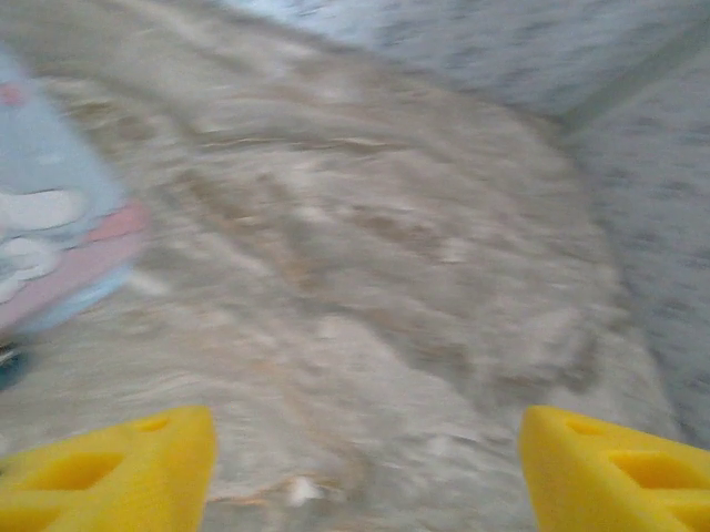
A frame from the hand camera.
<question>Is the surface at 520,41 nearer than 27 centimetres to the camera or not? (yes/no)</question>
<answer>No.</answer>
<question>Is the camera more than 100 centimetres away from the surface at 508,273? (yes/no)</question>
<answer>No.</answer>
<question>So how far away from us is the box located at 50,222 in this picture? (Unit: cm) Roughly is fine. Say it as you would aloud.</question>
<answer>Twenty centimetres.</answer>
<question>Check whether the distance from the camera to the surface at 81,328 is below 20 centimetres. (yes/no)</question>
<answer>No.</answer>
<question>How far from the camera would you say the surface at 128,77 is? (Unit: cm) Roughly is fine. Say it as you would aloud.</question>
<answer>Thirty-three centimetres.</answer>
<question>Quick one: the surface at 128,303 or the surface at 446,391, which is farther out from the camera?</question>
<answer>The surface at 446,391.</answer>
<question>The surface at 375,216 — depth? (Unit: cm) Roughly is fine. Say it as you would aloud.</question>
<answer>Forty-three centimetres.</answer>
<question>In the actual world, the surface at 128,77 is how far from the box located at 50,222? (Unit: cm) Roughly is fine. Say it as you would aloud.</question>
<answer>Eighteen centimetres.</answer>
